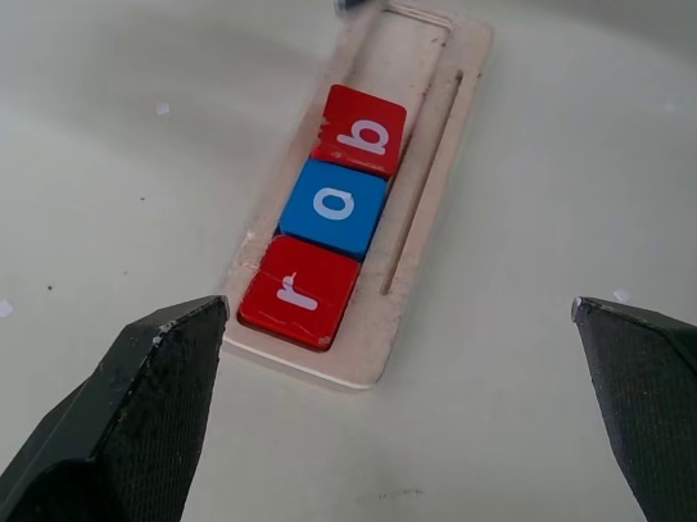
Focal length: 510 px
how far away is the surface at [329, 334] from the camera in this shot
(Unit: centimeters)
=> approximately 15.5 cm
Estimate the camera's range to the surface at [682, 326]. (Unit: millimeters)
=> approximately 76 mm
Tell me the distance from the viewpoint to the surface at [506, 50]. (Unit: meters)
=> approximately 0.220 m
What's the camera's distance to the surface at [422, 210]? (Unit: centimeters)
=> approximately 18.0 cm
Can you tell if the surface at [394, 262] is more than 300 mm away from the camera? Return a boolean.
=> false
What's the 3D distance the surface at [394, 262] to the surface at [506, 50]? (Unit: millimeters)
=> approximately 116 mm
